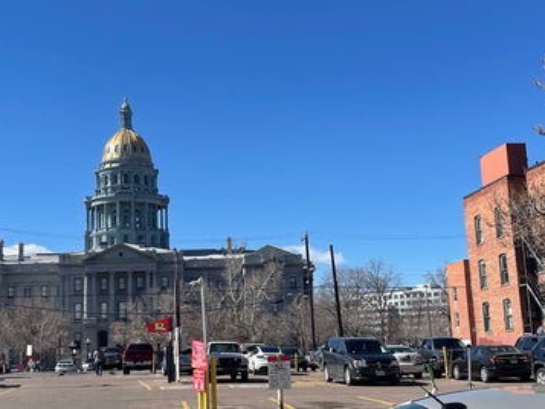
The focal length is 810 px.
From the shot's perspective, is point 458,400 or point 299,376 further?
point 299,376

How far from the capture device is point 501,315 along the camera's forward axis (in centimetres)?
4937

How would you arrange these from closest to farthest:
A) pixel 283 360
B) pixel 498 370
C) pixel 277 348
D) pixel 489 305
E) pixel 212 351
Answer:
1. pixel 283 360
2. pixel 498 370
3. pixel 212 351
4. pixel 277 348
5. pixel 489 305

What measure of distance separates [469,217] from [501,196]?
741cm

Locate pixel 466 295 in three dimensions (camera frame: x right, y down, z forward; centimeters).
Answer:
(1316, 619, 5591)

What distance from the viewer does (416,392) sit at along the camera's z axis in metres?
22.6

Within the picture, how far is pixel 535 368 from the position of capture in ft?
80.6

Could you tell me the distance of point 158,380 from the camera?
33163 mm

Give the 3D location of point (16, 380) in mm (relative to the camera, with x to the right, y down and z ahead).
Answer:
(-13350, 9182, 41138)

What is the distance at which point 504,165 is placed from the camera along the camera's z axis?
1854 inches

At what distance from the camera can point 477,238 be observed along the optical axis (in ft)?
172

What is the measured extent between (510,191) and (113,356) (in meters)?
31.6

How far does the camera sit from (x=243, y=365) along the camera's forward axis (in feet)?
102

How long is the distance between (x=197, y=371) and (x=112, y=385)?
17.8 m

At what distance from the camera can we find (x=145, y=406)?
745 inches

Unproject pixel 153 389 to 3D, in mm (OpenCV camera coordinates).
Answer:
(-3857, 5999, 25847)

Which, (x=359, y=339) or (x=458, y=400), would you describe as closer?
(x=458, y=400)

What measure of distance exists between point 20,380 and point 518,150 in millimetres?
30349

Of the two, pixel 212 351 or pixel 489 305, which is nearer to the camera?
pixel 212 351

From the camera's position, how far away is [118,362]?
60571 millimetres

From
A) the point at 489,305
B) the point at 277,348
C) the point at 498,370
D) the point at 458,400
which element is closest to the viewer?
the point at 458,400

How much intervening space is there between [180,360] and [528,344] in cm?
1489

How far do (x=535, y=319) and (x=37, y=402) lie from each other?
33474mm
